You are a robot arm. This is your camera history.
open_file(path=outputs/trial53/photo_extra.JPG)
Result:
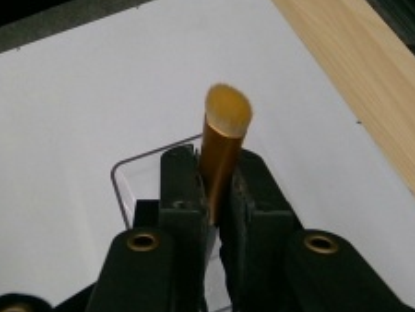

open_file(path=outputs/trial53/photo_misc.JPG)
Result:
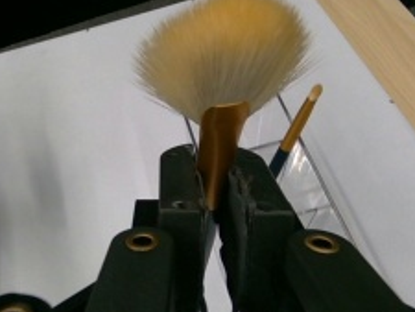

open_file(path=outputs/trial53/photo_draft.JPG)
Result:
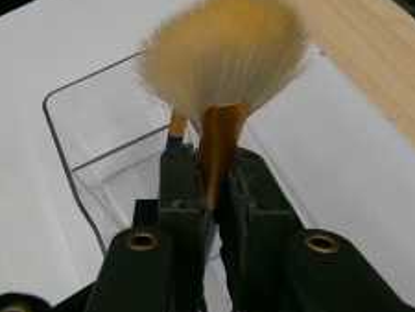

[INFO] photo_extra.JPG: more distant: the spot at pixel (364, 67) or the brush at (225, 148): the spot at pixel (364, 67)
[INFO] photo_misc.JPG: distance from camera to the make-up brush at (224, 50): 8.3 centimetres
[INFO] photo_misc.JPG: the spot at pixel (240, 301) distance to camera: 8.1 centimetres
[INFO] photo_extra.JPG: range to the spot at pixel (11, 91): 35.4 centimetres
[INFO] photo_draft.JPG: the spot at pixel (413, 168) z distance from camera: 28.2 centimetres
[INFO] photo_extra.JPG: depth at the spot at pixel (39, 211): 30.7 centimetres
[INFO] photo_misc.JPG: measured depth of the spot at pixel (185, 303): 8.0 centimetres
